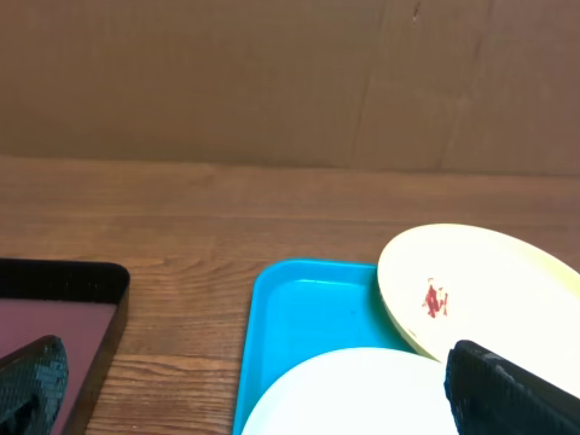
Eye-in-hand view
The camera is separated from the plain brown cardboard panel near <231, 73> by 20.8 inches.
Measured from the camera, point <416, 334> is 11.9 inches away.
Out of point <239, 122> and point <375, 225>, closest to the camera is point <375, 225>.
The estimated depth of point <166, 59> from the camera is 20.3 inches.
In this image, the depth of point <196, 392> is roughly 10.5 inches.
Point <416, 334> and the plain brown cardboard panel near <231, 73> are 15.9 inches apart.
Going straight from point <375, 225> to point <166, 59> covers 13.7 inches.
From the viewpoint of this photo, point <416, 59> is 21.1 inches away.
